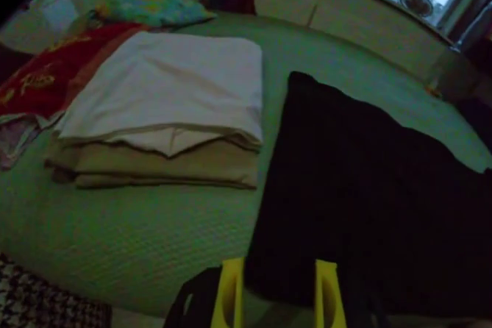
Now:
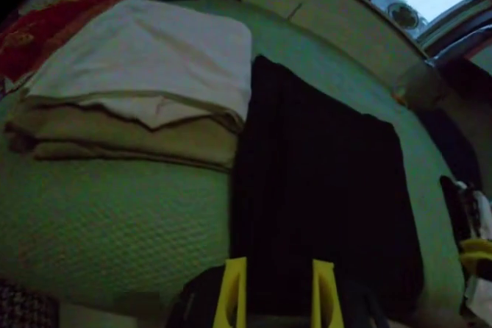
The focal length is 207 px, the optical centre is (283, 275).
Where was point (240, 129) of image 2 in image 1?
[256, 146]
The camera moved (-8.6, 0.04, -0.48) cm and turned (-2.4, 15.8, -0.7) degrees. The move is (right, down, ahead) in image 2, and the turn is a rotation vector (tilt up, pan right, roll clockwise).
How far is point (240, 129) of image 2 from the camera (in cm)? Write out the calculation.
Same point in image 1: (256, 146)
Lens distortion: too large to triangulate
Depth by eye ≈ 41.0 cm
